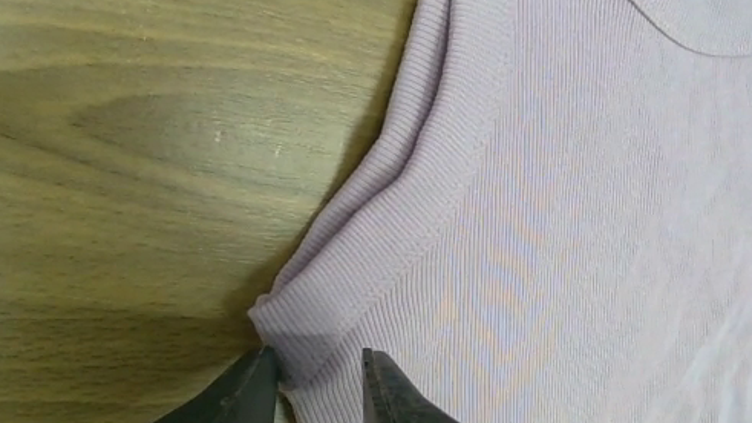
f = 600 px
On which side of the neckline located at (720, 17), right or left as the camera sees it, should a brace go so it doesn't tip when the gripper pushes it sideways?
Right
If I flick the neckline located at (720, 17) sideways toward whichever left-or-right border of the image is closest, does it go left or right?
Right
